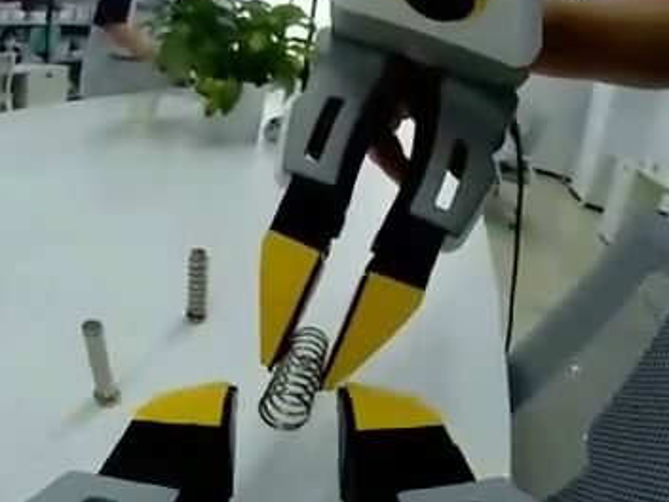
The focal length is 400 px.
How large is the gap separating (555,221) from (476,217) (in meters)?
4.066

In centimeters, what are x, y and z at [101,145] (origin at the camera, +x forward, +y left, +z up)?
(64.3, 43.5, 18.9)

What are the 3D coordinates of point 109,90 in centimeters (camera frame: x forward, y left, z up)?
(128.7, 87.0, 60.6)

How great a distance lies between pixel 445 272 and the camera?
426 mm

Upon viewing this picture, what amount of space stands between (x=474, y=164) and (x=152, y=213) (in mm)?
395

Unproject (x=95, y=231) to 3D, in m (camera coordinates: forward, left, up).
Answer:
(0.368, 0.249, 0.015)

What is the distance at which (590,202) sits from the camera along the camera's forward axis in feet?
13.994

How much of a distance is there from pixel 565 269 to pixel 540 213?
51.32 inches

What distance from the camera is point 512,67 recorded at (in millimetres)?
122

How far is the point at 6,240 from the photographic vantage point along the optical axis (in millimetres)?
308

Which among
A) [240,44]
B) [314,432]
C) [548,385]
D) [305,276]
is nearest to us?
[305,276]

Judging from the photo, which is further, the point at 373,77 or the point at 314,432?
the point at 314,432

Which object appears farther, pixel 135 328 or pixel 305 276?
pixel 135 328

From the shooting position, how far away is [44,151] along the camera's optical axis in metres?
0.562

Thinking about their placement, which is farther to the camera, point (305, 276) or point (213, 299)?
point (213, 299)

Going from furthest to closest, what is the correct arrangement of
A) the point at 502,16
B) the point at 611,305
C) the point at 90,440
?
the point at 611,305
the point at 90,440
the point at 502,16

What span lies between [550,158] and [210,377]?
18.245 feet

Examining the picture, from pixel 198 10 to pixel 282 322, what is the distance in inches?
30.49

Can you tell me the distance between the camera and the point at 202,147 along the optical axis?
0.731 meters

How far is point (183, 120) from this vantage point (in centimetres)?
92.8

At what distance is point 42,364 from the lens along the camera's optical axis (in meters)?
0.204

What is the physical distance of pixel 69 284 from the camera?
0.931 feet

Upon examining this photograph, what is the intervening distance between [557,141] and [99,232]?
217.76 inches
